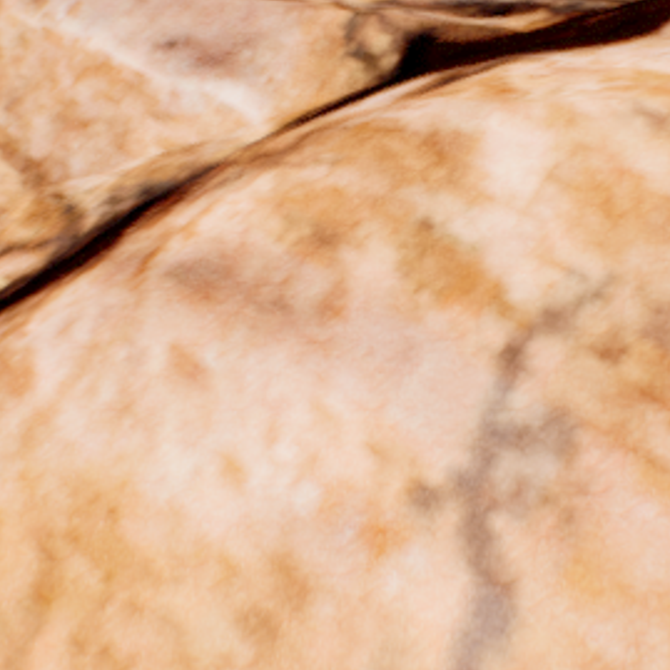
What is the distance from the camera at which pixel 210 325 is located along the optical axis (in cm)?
348

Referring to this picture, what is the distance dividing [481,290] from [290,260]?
34.5 inches

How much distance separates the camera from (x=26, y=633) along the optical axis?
311cm

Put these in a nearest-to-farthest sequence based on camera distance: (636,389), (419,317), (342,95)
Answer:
(636,389) < (419,317) < (342,95)

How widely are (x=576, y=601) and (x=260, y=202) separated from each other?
7.19 feet

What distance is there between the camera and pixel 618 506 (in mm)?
2598

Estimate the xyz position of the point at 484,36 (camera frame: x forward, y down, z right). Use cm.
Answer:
(480, -192, 96)

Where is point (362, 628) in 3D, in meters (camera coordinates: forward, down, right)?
(2.71, 0.88, 0.10)

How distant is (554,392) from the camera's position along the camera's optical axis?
283 cm

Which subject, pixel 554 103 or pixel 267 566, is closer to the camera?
pixel 267 566

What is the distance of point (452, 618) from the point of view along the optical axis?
8.64 ft

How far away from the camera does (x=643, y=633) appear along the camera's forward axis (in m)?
2.43

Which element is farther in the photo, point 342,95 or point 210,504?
point 342,95

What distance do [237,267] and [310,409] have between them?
2.63 ft

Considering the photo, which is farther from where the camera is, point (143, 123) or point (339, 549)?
point (143, 123)

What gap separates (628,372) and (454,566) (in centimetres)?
87

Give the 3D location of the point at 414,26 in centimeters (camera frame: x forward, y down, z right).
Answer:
(501, -206, 53)

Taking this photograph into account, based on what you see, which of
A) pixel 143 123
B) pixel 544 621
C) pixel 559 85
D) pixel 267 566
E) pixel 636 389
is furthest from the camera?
pixel 143 123

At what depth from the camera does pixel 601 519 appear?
8.53 feet

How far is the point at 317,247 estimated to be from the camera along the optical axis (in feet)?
11.4

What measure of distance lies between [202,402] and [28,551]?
789 mm

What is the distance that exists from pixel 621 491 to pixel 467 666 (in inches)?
27.4

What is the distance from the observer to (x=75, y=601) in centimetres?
310
